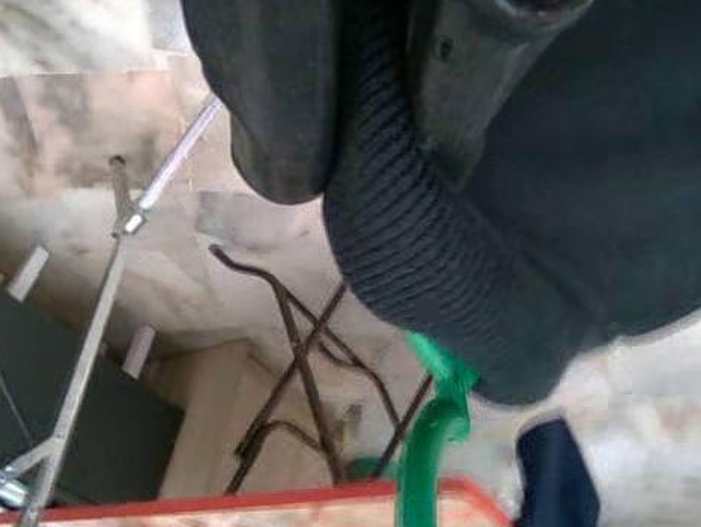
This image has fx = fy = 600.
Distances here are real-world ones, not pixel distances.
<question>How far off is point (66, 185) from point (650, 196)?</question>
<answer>Close to 1386 mm.</answer>
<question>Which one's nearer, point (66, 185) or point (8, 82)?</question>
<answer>point (8, 82)</answer>
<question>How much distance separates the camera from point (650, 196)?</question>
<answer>It's roughly 126 mm from the lens.</answer>
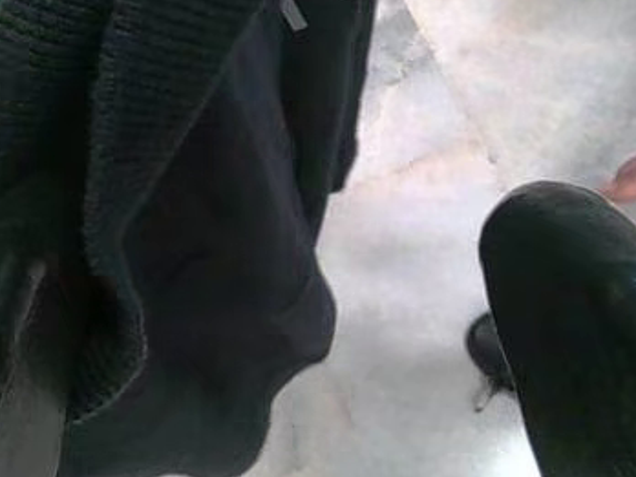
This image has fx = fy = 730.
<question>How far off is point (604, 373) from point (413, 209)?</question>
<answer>Close to 709 mm.</answer>
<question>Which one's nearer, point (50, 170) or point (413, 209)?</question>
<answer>point (50, 170)</answer>
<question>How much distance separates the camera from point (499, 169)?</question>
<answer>It's roughly 792 mm from the lens.</answer>
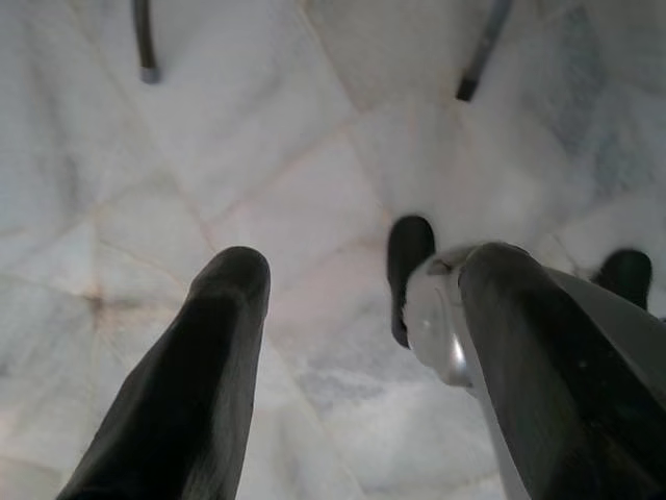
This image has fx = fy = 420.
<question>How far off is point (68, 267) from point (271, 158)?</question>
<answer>Close to 358 mm.</answer>
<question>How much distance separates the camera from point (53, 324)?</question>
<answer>It's roughly 654 mm from the lens.</answer>
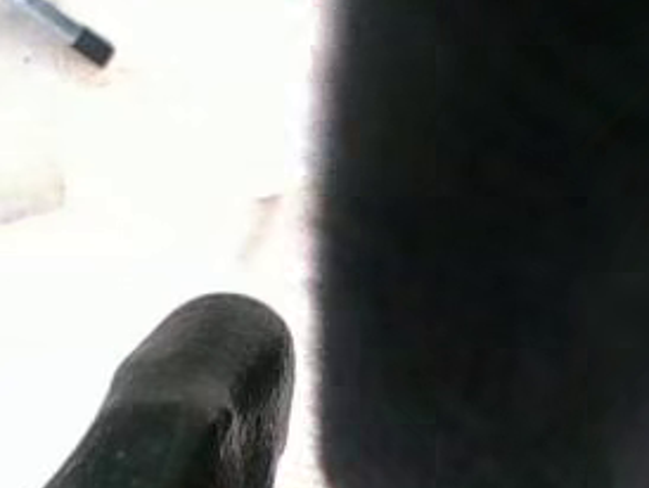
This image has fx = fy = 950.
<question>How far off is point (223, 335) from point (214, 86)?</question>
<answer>Close to 764 mm.</answer>
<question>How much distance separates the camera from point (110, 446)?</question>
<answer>It's roughly 70 mm from the lens.</answer>
